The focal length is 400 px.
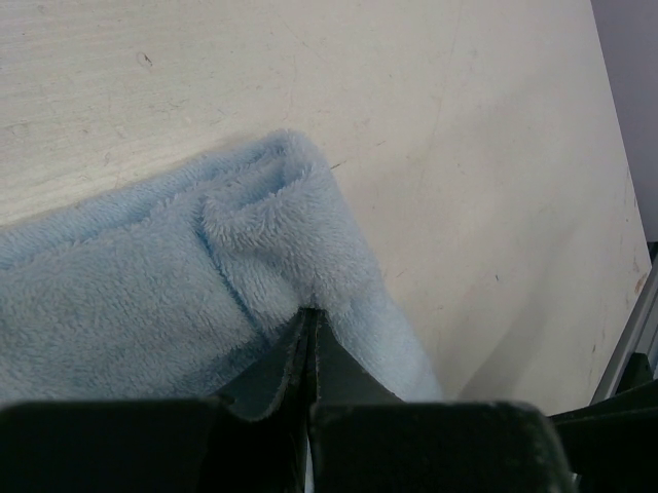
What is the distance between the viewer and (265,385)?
8.1 cm

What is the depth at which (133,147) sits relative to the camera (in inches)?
5.01

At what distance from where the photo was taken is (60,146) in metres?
0.115

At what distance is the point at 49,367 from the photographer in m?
0.101

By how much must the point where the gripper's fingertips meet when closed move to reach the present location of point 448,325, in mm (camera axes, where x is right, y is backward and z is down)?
(71, -73, 17)

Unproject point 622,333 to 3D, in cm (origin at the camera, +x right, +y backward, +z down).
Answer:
(29.0, -40.0, 8.4)

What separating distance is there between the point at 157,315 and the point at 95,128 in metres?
0.060

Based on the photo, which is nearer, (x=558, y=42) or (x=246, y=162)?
(x=246, y=162)

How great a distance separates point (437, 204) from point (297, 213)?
117 millimetres

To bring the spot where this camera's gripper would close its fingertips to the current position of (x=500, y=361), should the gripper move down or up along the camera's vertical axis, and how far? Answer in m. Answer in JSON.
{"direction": "down", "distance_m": 0.046}

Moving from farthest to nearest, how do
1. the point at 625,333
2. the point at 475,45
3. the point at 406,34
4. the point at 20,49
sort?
the point at 625,333 > the point at 475,45 > the point at 406,34 > the point at 20,49

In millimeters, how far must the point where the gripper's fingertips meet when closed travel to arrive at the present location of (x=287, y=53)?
108

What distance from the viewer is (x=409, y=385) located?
0.520 ft

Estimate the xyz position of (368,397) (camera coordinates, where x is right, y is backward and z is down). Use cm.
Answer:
(0.6, -7.4, 2.7)

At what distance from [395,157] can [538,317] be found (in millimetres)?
172

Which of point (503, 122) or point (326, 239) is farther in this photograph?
point (503, 122)

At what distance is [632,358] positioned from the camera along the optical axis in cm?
38.6

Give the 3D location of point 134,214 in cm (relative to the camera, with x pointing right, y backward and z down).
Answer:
(-6.1, -12.0, -1.1)

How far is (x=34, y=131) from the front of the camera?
11.1 centimetres

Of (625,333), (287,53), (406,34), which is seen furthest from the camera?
(625,333)

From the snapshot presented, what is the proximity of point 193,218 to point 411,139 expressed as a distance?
0.130 metres

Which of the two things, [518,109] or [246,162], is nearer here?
[246,162]

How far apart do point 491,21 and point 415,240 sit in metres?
0.178

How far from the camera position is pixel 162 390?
0.117 m

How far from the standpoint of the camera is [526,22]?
0.998ft

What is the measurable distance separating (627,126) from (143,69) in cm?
54.4

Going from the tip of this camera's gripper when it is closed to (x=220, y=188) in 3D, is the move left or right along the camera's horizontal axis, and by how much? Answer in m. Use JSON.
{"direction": "left", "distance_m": 0.030}
